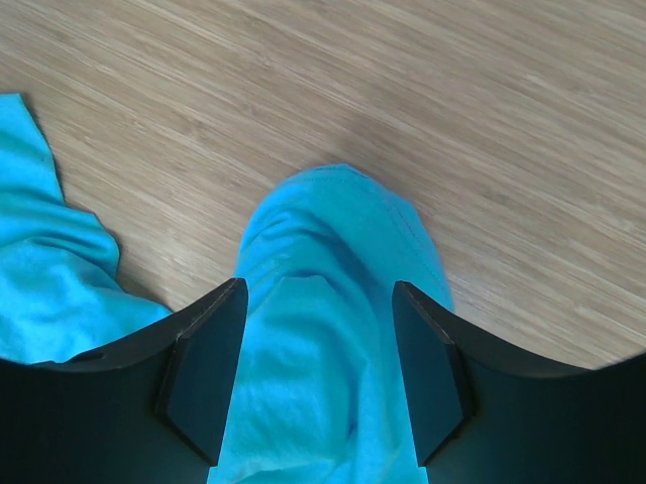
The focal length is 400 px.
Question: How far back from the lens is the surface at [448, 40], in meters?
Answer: about 0.213 m

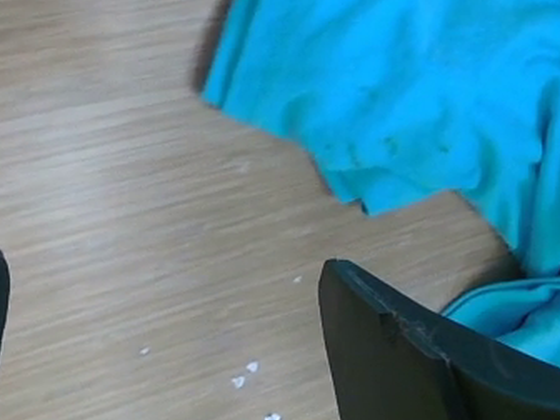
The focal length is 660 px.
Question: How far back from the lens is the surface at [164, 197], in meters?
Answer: about 0.271 m

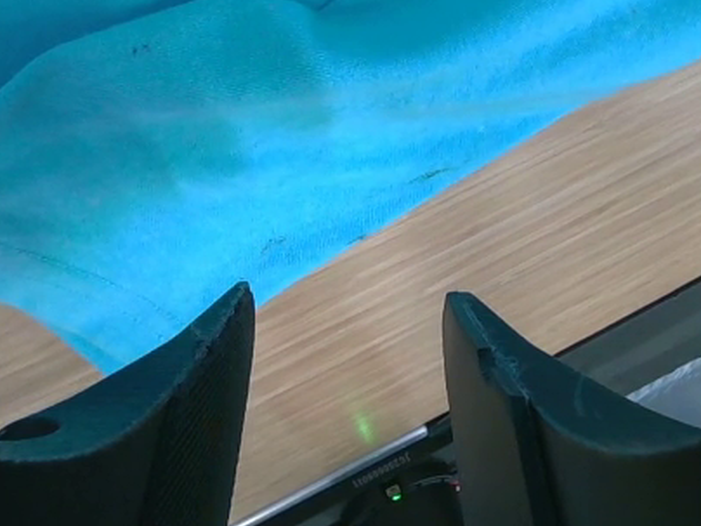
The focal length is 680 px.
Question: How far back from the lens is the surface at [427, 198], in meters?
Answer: about 0.211 m

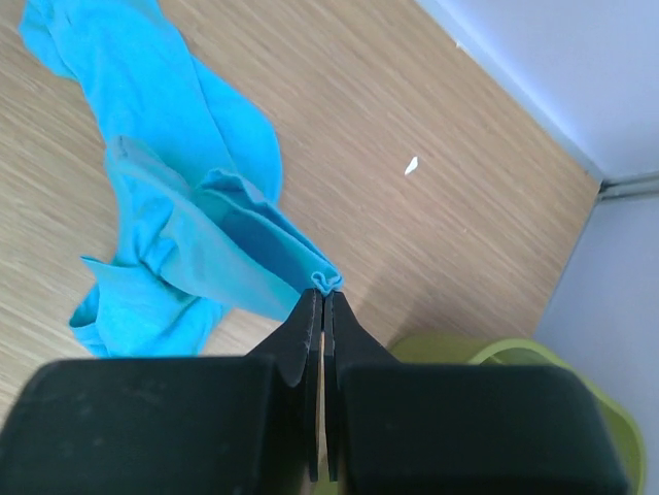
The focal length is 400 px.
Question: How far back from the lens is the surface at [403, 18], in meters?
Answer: about 0.527 m

